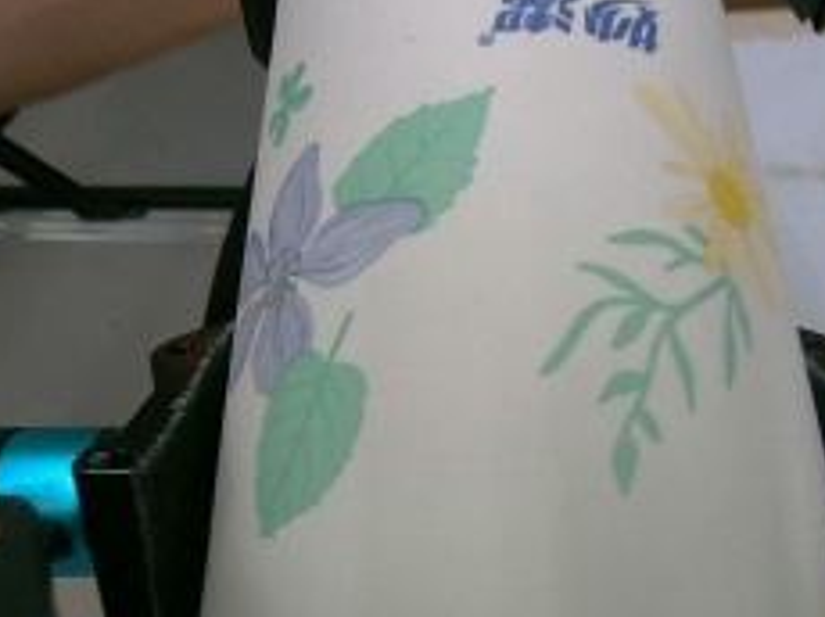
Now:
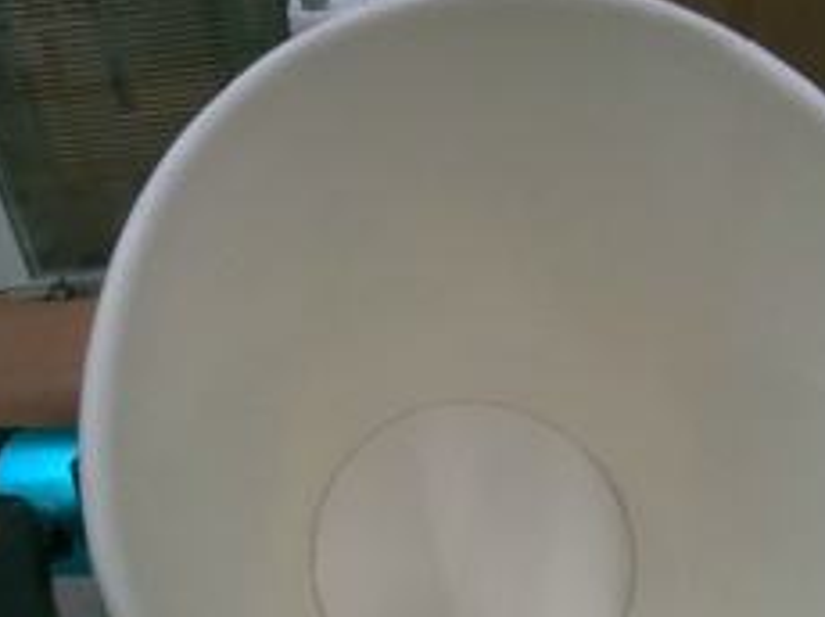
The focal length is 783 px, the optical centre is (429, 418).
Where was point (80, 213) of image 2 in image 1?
out of view
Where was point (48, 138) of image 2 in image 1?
out of view
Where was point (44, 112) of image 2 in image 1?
out of view
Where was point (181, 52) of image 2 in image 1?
out of view
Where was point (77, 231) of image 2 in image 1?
out of view
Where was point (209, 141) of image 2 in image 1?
out of view
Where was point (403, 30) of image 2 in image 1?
out of view
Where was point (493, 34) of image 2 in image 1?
out of view
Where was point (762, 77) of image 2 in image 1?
out of view
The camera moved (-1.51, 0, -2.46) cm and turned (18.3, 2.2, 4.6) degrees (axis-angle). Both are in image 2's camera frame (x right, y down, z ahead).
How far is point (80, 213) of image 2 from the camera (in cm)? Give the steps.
Same point in image 1: out of view, so can't triangulate
Depth by eye: about 247.9 cm
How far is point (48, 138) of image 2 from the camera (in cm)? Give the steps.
Same point in image 1: out of view, so can't triangulate
Depth by eye: about 234.2 cm
